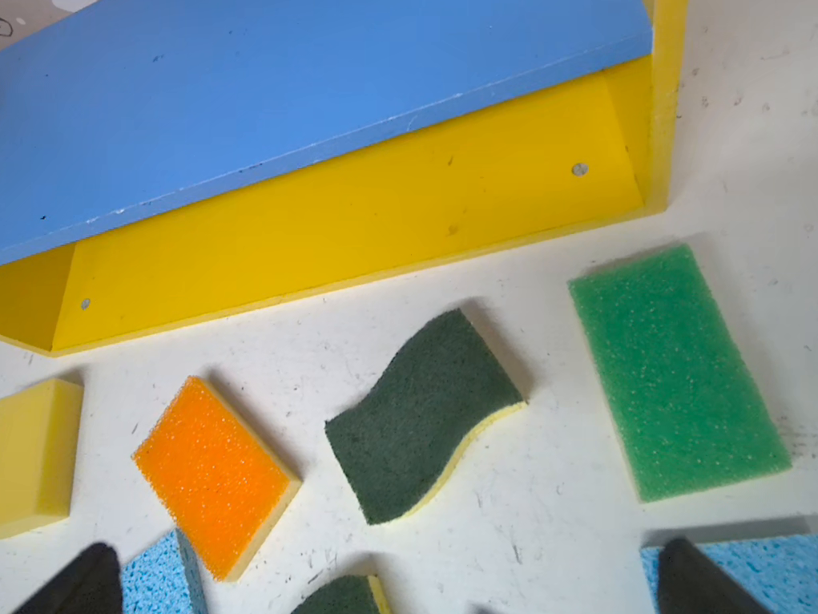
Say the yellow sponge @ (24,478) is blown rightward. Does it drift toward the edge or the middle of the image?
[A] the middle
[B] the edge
[A]

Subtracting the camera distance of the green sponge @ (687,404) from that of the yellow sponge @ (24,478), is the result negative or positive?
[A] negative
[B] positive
[B]

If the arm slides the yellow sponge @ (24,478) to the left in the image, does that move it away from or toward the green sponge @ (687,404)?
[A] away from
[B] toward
[A]

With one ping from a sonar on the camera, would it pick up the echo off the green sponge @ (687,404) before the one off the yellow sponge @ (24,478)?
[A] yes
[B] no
[A]

